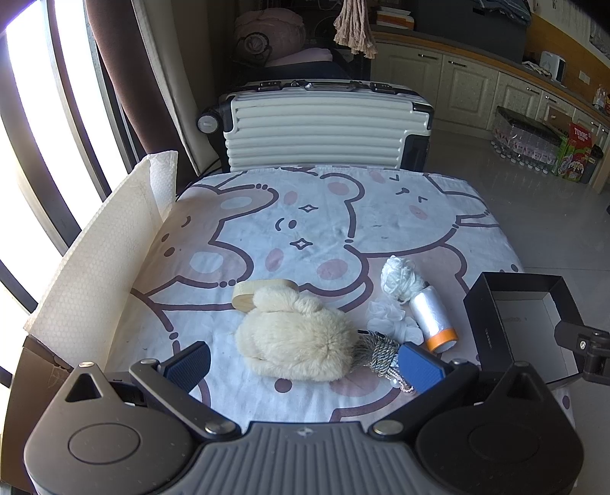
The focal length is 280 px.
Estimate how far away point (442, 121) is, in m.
1.23
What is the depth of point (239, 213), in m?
0.54
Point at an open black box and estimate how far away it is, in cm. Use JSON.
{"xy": [522, 320], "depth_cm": 36.0}
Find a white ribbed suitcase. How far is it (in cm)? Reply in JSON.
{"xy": [324, 129], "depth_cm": 56.5}
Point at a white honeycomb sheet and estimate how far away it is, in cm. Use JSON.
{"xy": [98, 258], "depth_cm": 34.6}
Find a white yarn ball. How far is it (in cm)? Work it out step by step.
Pixel: (400, 278)
Opposite edges: (383, 292), (414, 267)
Size in pixels = √((414 - 383)² + (292 - 267)²) = 40 px
Real size ≈ 5.5 cm
Depth = focal length · real size / size in pixels = 280 · 5.5 / 40 = 38.5 cm
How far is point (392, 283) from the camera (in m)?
0.37
